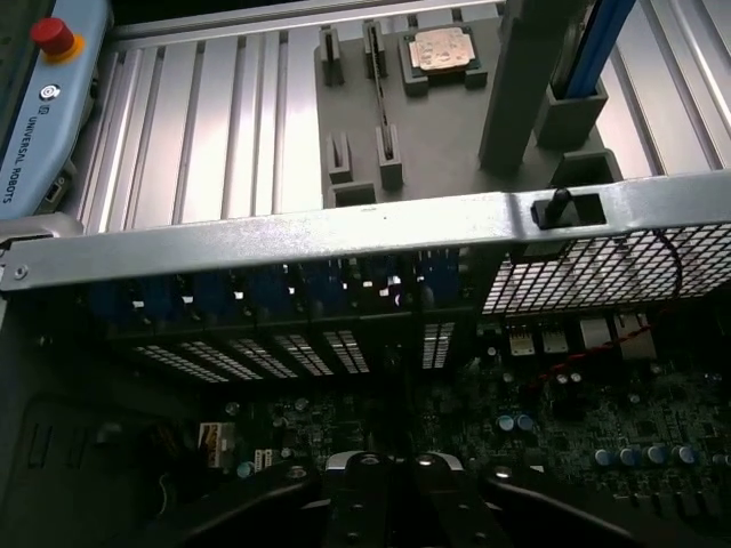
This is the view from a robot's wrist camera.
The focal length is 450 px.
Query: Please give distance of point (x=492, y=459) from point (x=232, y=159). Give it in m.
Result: 0.295 m
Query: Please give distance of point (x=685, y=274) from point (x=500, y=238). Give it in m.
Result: 0.119 m
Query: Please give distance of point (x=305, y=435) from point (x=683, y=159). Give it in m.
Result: 0.327 m
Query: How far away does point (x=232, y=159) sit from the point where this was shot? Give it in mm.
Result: 370 mm
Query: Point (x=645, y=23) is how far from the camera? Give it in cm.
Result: 38.3 cm
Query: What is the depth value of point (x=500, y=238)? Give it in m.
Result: 0.128 m
